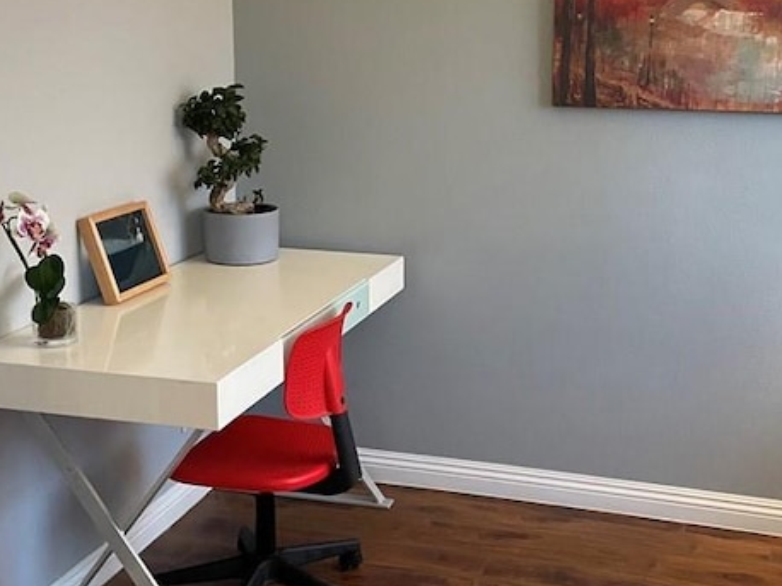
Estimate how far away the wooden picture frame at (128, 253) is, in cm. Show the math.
Edge pixels: (108, 209), (140, 295)
Actual size ≈ 22.9 cm
Apparent size = √((140 - 108)² + (295 - 209)²) = 92 px
Focal length ≈ 1130 px
Depth = focal length · actual size / apparent size = 1130 · 22.9 / 92 = 281.3 cm
